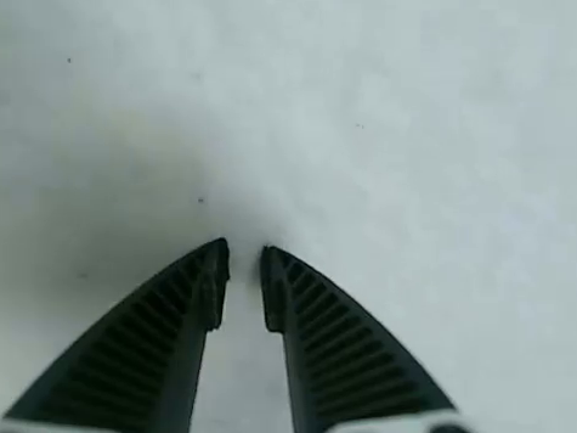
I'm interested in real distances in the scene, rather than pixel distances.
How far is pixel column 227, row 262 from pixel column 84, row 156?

Approximately 3.9 cm

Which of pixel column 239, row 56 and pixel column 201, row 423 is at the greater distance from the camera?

Pixel column 201, row 423

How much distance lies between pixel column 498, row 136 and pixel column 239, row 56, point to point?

Approximately 5.4 cm

